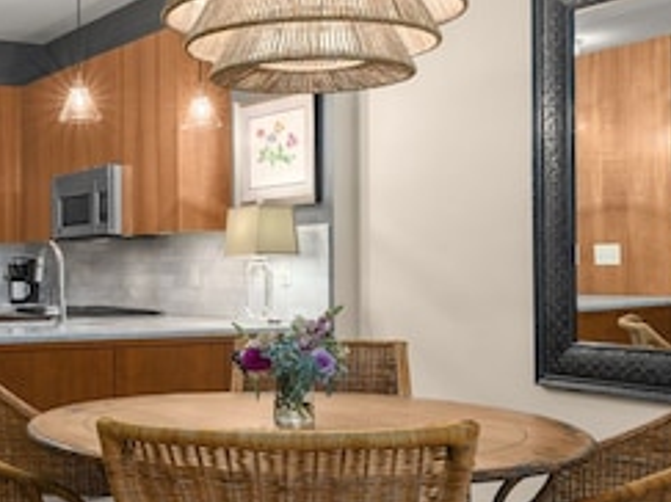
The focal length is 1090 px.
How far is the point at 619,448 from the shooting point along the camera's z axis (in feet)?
9.45

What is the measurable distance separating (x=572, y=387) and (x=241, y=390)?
1166mm

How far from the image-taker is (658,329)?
148 inches

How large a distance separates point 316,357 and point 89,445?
0.57 meters

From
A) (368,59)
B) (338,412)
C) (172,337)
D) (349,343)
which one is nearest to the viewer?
(368,59)

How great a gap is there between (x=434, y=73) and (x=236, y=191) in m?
1.17

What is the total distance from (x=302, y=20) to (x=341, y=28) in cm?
24

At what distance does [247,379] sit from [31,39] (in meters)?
4.11

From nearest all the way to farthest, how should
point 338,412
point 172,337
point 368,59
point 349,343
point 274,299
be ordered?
point 368,59
point 338,412
point 349,343
point 172,337
point 274,299

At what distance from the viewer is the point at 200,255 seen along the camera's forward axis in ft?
18.9

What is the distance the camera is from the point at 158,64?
5226 millimetres

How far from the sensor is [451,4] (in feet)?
8.27

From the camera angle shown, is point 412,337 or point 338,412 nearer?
point 338,412

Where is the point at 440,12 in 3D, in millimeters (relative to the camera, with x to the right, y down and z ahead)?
(224, -535, 2545)

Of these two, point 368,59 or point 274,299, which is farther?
point 274,299

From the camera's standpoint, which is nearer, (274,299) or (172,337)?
(172,337)

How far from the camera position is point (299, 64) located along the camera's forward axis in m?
2.55

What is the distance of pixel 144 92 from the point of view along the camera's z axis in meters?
5.34

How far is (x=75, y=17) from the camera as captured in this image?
640 cm

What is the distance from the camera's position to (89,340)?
13.2 feet

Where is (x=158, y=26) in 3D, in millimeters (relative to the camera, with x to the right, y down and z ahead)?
(-938, -1200, 5738)

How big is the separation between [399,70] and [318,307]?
2.33m

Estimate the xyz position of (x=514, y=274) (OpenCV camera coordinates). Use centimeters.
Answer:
(63, 9, 418)
